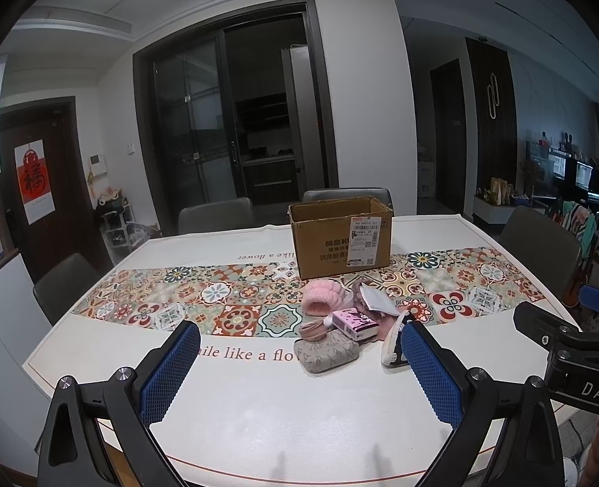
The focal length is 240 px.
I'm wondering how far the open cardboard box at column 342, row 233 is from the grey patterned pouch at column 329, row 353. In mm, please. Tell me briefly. Straight line: 279mm.
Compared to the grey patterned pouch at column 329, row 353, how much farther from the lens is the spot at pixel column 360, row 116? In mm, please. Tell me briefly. by 1108mm
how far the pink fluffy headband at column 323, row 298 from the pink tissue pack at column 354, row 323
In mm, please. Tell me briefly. About 77mm, straight-line.
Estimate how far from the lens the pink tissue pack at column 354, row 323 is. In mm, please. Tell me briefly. Roughly 381mm.
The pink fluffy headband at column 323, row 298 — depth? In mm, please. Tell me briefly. Depth: 435mm.
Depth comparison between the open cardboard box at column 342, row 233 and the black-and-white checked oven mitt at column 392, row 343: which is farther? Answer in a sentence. That would be the open cardboard box.
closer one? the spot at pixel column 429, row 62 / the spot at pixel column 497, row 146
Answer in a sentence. That's the spot at pixel column 497, row 146.
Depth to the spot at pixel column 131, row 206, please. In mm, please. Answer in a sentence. The camera is 1865mm from the spot at pixel column 131, row 206.
